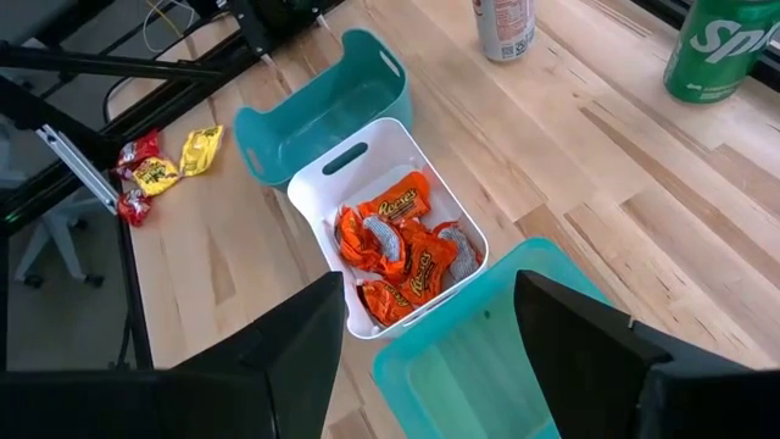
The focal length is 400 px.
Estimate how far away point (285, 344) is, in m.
0.066
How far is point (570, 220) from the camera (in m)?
0.391
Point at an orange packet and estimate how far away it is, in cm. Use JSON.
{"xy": [399, 205], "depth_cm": 43.3}
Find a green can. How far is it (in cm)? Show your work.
Pixel: (729, 28)
Edges: (682, 26), (753, 61)
Size in pixels = √((753 − 682)² + (61 − 26)²) = 79 px
True size ≈ 6.4 cm
Depth = focal length × true size / size in pixels = 400 × 6.4 / 79 = 32.4 cm
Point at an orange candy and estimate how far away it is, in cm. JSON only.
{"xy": [434, 251], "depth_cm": 38.9}
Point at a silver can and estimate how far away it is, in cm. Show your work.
Pixel: (507, 29)
Edges: (478, 30), (534, 30)
Size in pixels = 534 − 478 = 56 px
True size ≈ 6.4 cm
Depth = focal length × true size / size in pixels = 400 × 6.4 / 56 = 45.7 cm
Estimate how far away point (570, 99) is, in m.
0.442
